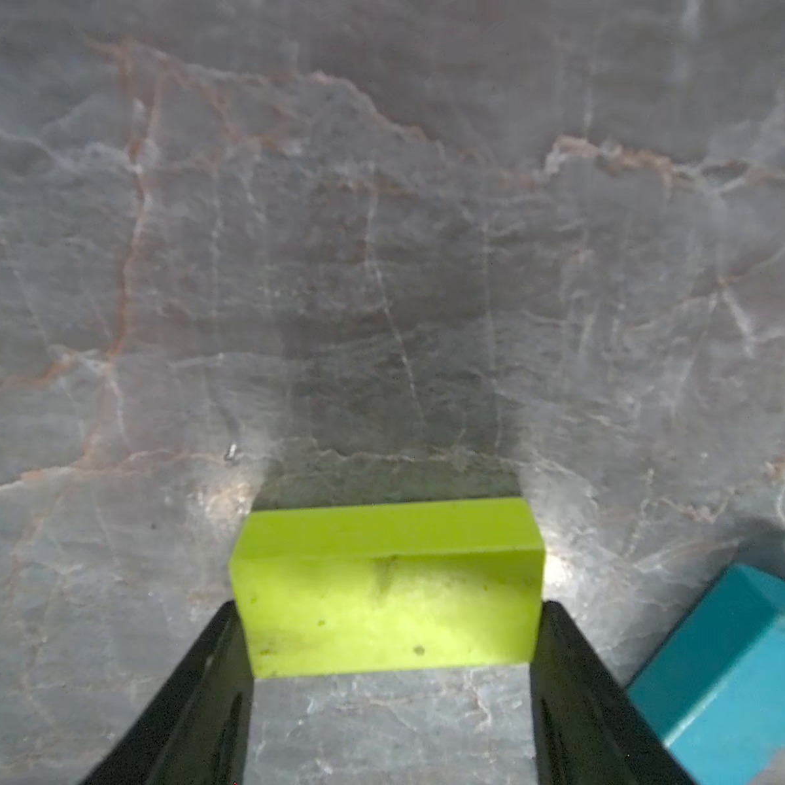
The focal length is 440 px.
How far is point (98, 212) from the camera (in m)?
0.07
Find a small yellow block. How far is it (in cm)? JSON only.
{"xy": [377, 587], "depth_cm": 8.6}
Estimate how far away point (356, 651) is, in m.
0.09
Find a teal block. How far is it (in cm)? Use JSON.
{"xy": [765, 655], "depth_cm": 9.3}
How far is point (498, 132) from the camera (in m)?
0.07
